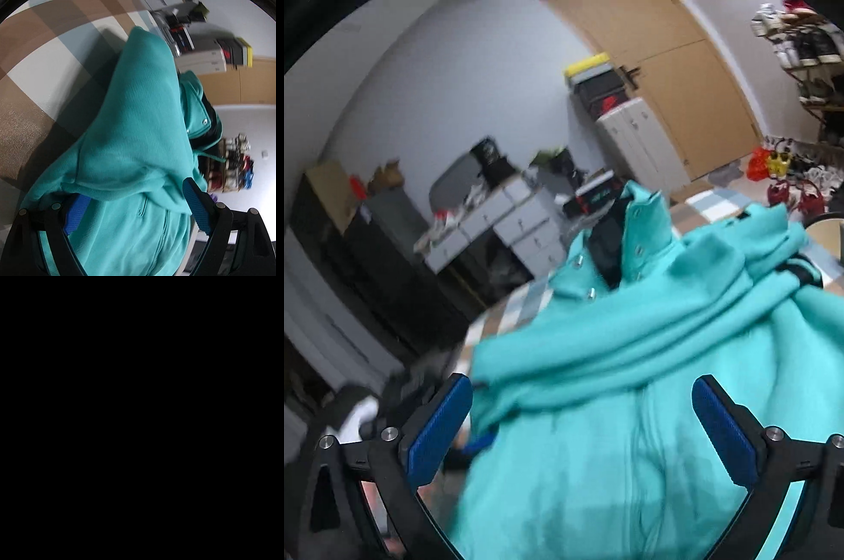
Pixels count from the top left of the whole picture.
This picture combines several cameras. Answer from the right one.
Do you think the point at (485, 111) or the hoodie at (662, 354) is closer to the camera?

hoodie at (662, 354)

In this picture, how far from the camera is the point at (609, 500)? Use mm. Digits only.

152

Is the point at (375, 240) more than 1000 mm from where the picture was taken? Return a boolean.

True

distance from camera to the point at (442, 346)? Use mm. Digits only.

2092

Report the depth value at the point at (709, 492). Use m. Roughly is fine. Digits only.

0.11

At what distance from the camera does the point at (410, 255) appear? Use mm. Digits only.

1706

